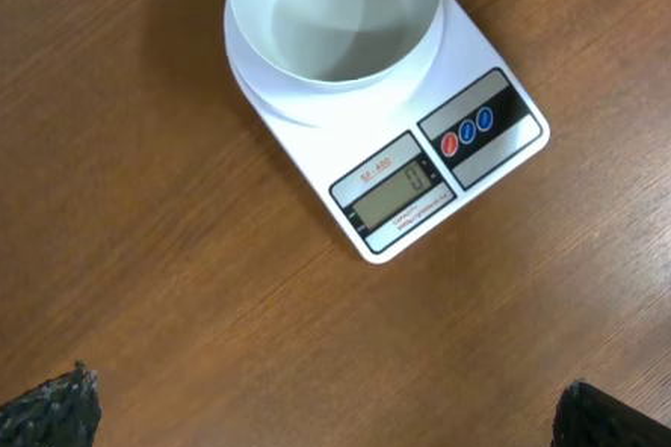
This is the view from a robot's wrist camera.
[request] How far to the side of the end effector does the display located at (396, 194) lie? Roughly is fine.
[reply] My estimate is 4 centimeters right.
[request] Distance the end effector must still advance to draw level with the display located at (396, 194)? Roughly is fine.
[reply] 23 centimeters forward.
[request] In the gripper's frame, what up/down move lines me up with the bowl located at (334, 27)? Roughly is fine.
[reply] You'd move 5 centimeters up.
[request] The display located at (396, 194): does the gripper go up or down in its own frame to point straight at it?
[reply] It's down in the gripper's frame.
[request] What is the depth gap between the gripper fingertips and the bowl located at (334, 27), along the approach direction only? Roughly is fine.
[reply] The bowl located at (334, 27) is 27 centimeters ahead.
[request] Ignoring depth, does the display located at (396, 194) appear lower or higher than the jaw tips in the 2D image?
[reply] The display located at (396, 194) is higher in the 2D image.
